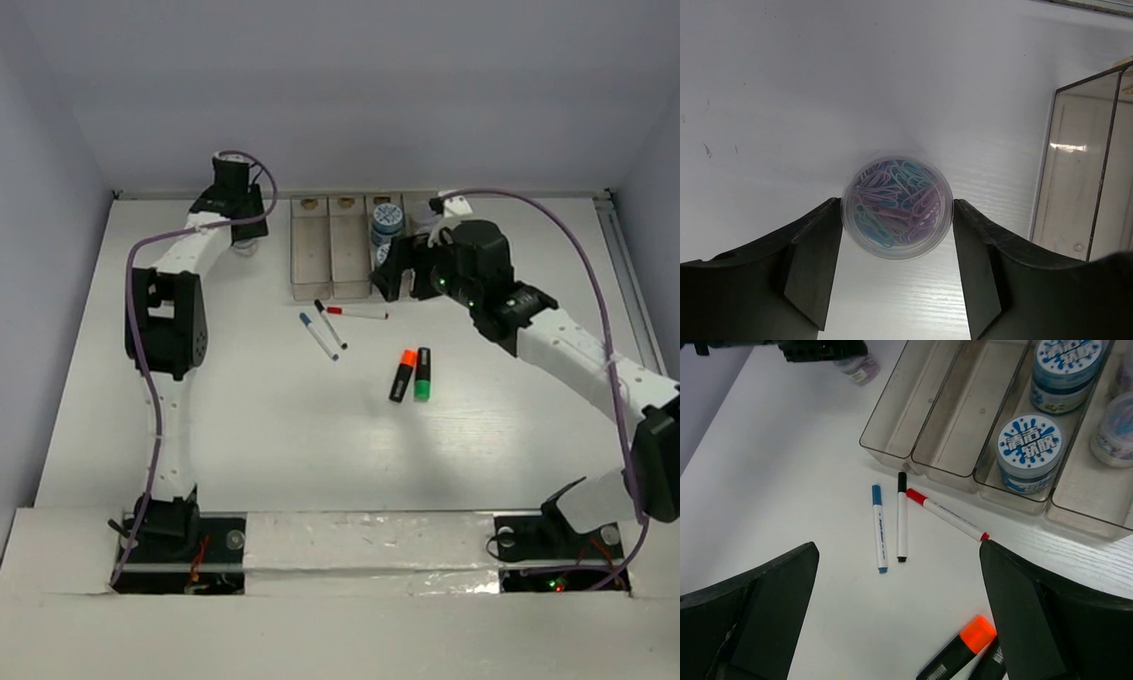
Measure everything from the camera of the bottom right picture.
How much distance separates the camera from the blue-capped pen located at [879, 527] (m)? 0.385
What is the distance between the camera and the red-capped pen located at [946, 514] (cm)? 35.5
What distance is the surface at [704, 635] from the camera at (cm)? 6.8
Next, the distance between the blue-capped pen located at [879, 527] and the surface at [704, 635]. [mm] 318
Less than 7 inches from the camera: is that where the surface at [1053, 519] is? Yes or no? No.
